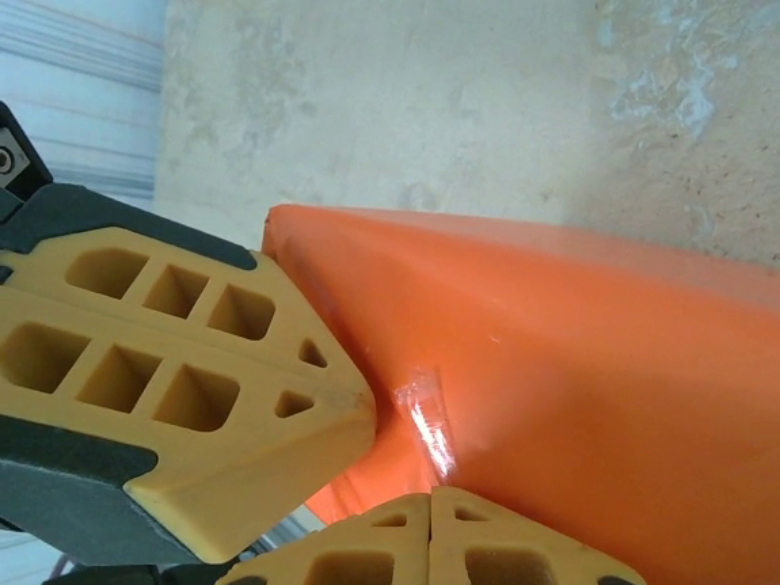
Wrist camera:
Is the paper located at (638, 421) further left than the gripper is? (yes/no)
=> no
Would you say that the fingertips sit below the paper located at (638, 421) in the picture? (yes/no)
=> yes
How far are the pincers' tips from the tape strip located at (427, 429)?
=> roughly 1.6 cm
